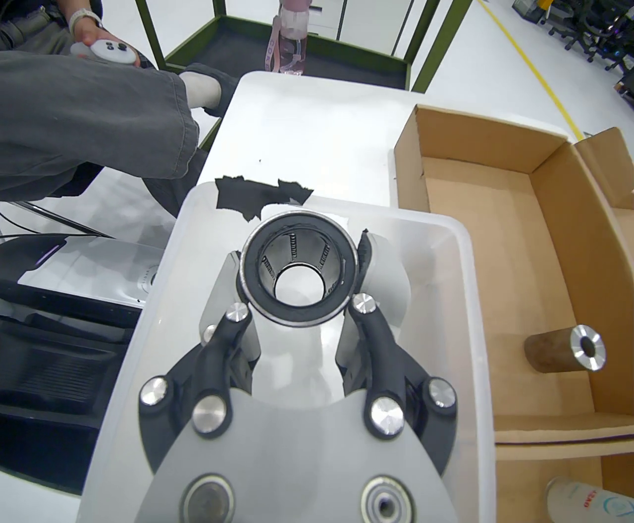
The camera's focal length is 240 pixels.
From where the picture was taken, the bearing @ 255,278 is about 10.5 cm away.
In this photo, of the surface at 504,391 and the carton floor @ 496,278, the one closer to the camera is the surface at 504,391.
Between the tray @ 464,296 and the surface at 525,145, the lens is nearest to the tray @ 464,296.
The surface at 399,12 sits 128.8 cm from the camera.
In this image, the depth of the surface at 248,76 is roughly 38.3 cm.
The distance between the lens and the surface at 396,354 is 7.3 cm.
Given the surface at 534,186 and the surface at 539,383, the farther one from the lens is the surface at 534,186.
